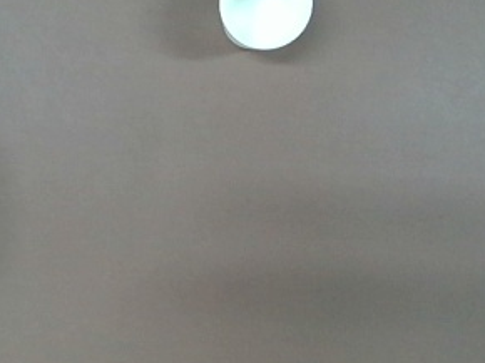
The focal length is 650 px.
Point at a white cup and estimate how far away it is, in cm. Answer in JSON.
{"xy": [265, 0], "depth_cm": 56.0}
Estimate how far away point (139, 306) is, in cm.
63.9
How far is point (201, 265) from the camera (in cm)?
63.8
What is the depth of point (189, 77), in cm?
62.7
